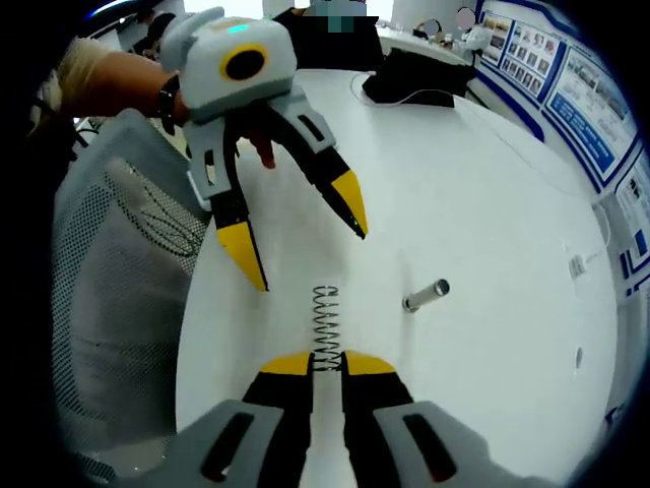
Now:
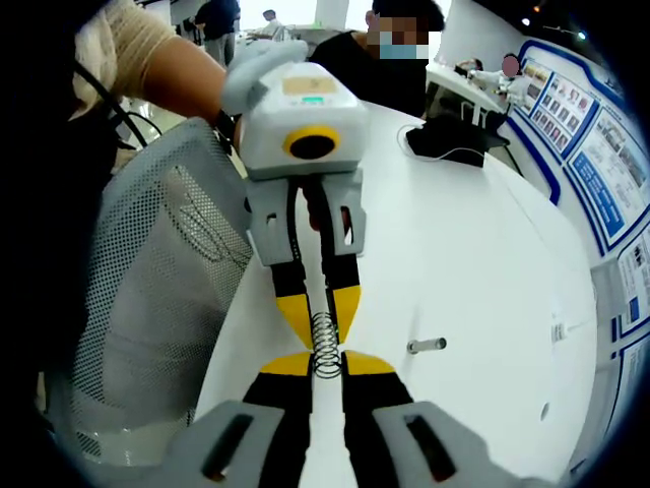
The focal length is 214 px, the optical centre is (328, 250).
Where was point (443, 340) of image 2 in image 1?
[443, 281]
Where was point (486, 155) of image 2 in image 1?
[456, 96]
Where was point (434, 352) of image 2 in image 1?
[436, 302]
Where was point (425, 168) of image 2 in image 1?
[388, 114]
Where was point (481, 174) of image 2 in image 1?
[454, 113]
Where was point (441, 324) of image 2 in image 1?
[439, 270]
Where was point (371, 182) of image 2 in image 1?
hidden
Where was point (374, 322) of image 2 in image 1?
[354, 279]
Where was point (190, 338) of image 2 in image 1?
[166, 337]
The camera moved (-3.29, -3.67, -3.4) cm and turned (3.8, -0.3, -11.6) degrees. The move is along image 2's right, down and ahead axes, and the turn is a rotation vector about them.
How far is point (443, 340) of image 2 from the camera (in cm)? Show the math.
Same point in image 1: (443, 281)
Lens distortion: too large to triangulate
Depth: about 16.4 cm
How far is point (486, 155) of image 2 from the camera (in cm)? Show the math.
Same point in image 1: (456, 96)
Lens distortion: too large to triangulate
Depth: about 47.0 cm
